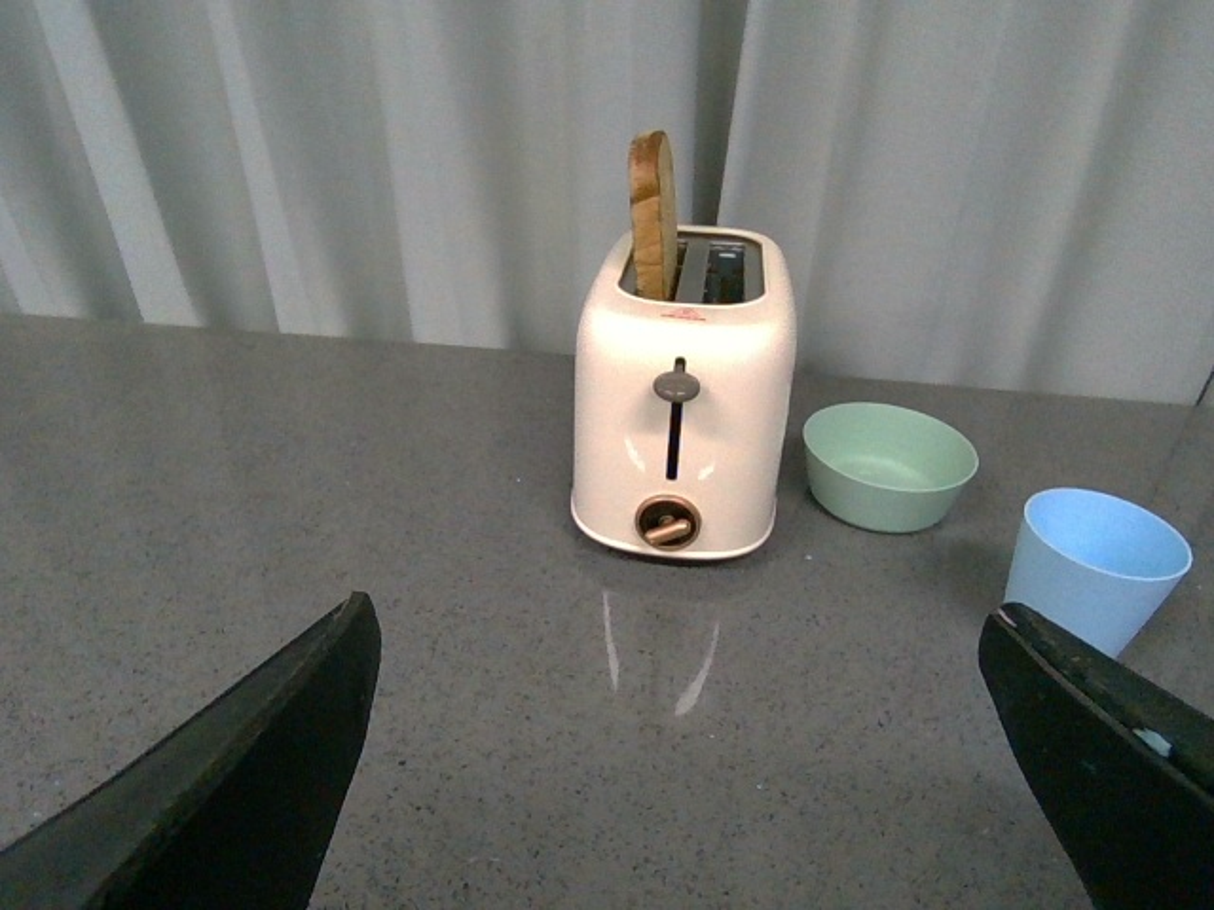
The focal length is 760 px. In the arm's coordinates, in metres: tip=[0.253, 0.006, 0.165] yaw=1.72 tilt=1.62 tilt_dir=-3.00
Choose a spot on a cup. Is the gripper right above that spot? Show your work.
Cup: pixel (1120, 550)
Spot straight below the gripper: below the picture
Offset right in the picture ≈ 0.285 m
Offset up in the picture ≈ 0.267 m
Picture right, in the arm's axes = (cos(yaw), sin(yaw)) = (cos(1.72), sin(1.72)) = (-0.149, 0.989)
Picture up, in the arm's axes = (-sin(yaw), cos(yaw)) = (-0.989, -0.149)
Move = offset right · picture right + offset up · picture up = 0.285 · (-0.149, 0.989) + 0.267 · (-0.989, -0.149) = (-0.307, 0.242) m
Goal = tip + move = (0.253, 0.006) + (-0.307, 0.242) = (-0.054, 0.248) m
Length of the move = √((-0.307)² + 0.242²) = 0.391 m
Lined up (within 0.02 m)? 0.391 ≥ 0.02, so no
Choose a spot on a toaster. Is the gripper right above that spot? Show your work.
Toaster: pixel (685, 378)
Spot straight below the gripper: below the picture
Offset right in the picture ≈ 0.037 m
Offset up in the picture ≈ 0.285 m
Picture right, in the arm's axes = (cos(yaw), sin(yaw)) = (cos(1.72), sin(1.72)) = (-0.149, 0.989)
Picture up, in the arm's axes = (-sin(yaw), cos(yaw)) = (-0.989, -0.149)
Move = offset right · picture right + offset up · picture up = 0.037 · (-0.149, 0.989) + 0.285 · (-0.989, -0.149) = (-0.287, -0.006) m
Goal = tip + move = (0.253, 0.006) + (-0.287, -0.006) = (-0.034, 0.000) m
Length of the move = √((-0.287)² + (-0.006)²) = 0.287 m
Lined up (within 0.02 m)? 0.287 ≥ 0.02, so no
